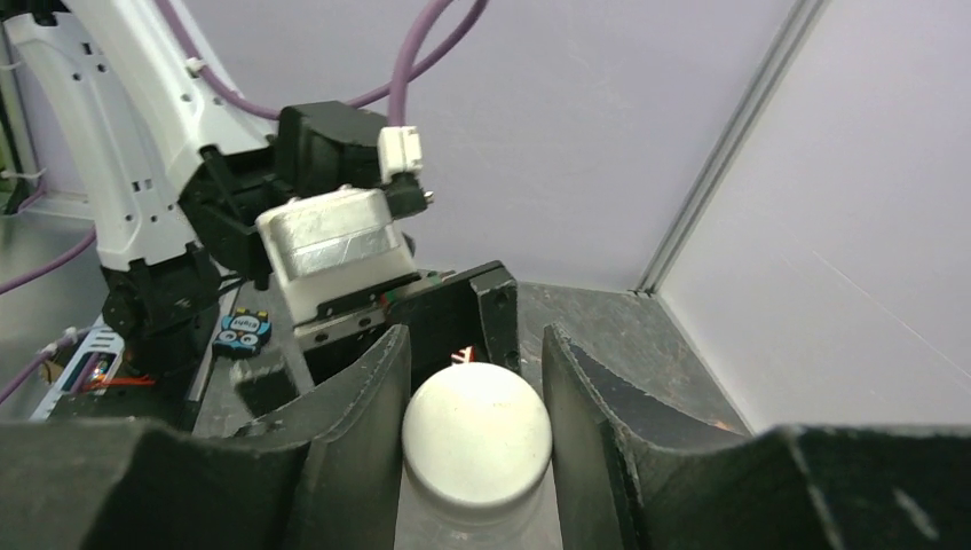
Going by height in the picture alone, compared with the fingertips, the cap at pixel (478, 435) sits lower.
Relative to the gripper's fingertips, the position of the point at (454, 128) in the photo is higher.
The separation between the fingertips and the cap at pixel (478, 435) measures 35 millimetres.
